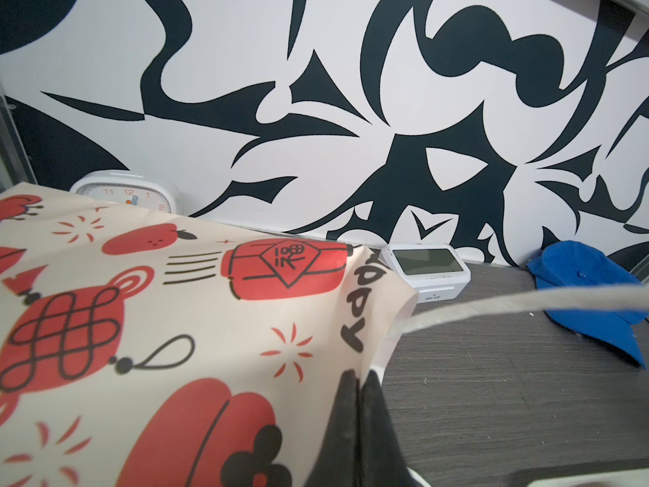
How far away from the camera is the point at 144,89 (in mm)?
356

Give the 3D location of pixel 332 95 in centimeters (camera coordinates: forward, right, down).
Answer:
(36.4, 1.3, -18.9)

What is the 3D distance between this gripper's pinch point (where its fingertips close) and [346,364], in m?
0.013

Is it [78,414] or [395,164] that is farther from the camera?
[395,164]

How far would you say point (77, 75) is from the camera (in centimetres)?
34.7

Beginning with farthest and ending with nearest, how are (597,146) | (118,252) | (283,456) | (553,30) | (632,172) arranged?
(632,172), (597,146), (553,30), (118,252), (283,456)

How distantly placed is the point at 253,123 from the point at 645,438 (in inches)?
24.50

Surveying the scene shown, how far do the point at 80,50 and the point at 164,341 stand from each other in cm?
37.4

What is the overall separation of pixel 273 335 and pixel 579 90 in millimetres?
538

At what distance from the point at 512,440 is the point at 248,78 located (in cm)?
49.3

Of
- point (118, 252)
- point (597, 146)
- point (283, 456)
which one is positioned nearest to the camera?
point (283, 456)

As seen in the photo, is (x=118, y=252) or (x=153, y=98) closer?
(x=118, y=252)

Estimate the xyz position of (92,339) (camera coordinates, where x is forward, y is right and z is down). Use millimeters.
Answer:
(135, -101, 39)

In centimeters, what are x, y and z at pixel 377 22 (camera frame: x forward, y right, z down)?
(31.7, 6.6, -25.2)

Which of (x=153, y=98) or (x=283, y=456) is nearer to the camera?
(x=283, y=456)

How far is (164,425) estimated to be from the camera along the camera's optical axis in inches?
4.52

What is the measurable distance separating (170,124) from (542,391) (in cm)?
57.8

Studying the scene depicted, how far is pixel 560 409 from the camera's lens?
0.998 ft

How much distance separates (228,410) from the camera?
115 millimetres

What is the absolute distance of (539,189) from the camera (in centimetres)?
45.8

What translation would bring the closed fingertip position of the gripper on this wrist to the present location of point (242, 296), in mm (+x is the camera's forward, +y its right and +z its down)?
(51, -52, -22)

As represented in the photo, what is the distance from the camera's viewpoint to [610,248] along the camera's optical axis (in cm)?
55.0

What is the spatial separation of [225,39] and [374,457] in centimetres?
39.8

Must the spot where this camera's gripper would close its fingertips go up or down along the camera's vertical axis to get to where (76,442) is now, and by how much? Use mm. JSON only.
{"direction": "down", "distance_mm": 21}

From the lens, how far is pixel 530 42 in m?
0.327

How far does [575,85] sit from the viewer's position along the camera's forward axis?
35.8 cm

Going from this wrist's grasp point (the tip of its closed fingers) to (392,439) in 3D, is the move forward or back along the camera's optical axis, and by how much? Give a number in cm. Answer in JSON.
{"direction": "back", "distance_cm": 2.8}
